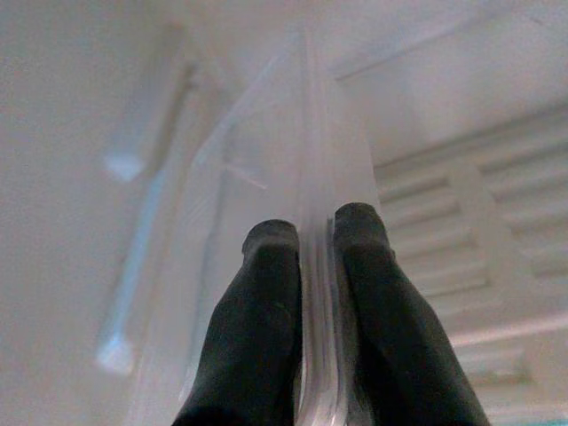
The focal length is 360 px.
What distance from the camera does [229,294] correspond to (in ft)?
0.22

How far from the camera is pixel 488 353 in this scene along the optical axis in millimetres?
251

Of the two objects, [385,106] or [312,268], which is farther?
[385,106]

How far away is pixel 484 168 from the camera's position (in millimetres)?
333

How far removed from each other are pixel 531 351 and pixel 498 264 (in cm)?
6.7

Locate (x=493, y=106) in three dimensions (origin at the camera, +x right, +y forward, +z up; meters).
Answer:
(0.193, 0.321, 0.094)

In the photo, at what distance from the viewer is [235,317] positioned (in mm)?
61

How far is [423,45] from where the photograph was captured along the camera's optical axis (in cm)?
28.1

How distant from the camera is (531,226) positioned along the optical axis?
0.942 feet

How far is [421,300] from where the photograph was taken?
0.07 meters

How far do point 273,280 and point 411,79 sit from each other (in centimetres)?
28.8

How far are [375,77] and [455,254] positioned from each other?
16.5 centimetres

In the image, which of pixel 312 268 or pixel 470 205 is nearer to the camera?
pixel 312 268

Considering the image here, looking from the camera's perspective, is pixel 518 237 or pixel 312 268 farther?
pixel 518 237

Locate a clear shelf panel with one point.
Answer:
(327, 150)

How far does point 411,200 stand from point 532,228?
0.10 metres

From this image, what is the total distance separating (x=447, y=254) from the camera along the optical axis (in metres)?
0.30

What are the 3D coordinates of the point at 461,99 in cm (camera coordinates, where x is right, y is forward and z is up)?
(16.1, 31.6, 9.8)
